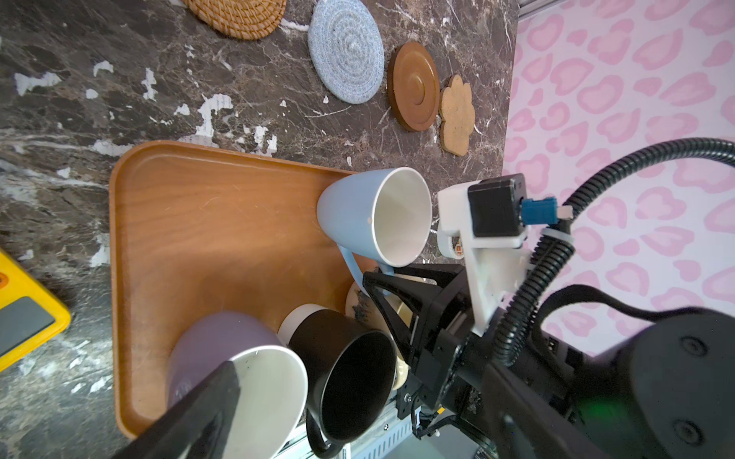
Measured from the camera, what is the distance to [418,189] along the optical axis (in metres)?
0.25

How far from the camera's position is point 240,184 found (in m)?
0.23

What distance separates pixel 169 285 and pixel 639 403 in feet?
0.90

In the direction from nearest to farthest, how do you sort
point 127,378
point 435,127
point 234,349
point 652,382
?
1. point 652,382
2. point 234,349
3. point 127,378
4. point 435,127

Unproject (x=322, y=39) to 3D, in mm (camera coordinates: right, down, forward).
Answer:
(-37, -186, 270)

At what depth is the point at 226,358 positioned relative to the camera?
6.32 inches

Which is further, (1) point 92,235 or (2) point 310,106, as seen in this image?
(2) point 310,106

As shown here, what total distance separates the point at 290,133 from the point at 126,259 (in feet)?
0.55

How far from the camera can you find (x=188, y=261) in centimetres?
21.4

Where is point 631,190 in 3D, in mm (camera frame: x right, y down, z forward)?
(552, -73, 519)

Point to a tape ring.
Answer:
[449,246]

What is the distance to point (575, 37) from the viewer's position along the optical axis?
577 millimetres

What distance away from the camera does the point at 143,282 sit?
0.20m

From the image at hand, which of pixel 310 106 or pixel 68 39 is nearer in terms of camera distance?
pixel 68 39

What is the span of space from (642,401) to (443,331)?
0.09m

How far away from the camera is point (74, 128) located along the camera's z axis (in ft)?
0.55

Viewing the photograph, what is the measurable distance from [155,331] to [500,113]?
0.69 meters

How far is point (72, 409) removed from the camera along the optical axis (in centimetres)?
17.9
